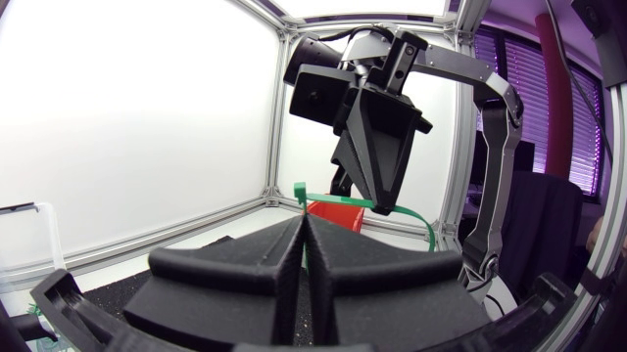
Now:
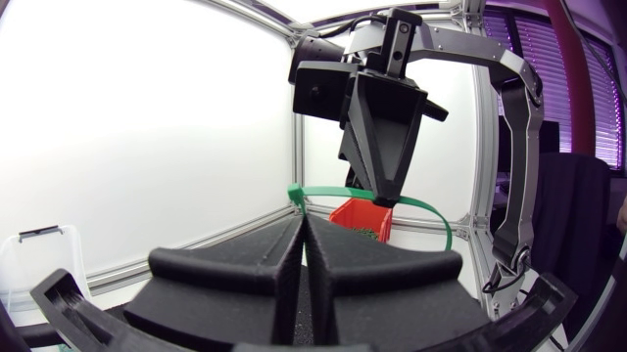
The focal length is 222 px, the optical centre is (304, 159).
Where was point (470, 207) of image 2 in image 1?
[440, 214]
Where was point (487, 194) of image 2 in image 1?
[457, 203]
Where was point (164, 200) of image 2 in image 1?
[140, 182]
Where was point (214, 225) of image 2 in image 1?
[186, 211]
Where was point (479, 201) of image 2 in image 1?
[449, 210]
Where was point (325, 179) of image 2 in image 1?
[297, 174]
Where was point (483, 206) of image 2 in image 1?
[453, 215]
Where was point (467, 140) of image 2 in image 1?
[443, 150]
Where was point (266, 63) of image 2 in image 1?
[254, 52]
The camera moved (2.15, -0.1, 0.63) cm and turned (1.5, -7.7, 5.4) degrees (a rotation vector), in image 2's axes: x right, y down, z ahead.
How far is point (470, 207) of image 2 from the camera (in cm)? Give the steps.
In image 1: (440, 214)
Lens distortion: too large to triangulate
Depth by eye ≈ 58.5 cm
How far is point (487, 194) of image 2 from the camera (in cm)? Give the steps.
In image 1: (457, 203)
Lens distortion: too large to triangulate
Depth by eye ≈ 53.5 cm
